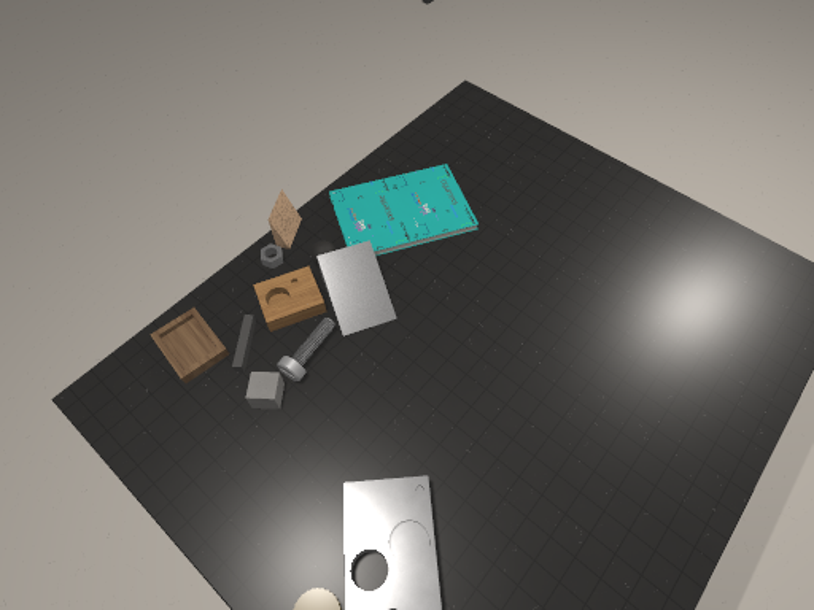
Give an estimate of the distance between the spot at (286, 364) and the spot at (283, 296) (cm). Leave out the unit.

13.0

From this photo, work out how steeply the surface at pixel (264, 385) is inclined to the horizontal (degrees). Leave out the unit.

0

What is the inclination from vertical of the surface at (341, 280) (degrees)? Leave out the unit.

66

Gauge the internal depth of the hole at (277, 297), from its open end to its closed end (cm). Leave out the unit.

1.7

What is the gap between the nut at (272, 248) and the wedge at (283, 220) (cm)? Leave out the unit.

0.9

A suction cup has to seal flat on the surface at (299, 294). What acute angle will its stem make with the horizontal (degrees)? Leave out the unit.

90

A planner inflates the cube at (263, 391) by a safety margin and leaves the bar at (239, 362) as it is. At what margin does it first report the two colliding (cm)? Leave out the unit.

2.5

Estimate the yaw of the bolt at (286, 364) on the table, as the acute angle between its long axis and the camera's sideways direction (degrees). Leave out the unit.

58

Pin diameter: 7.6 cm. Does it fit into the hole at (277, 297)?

No.

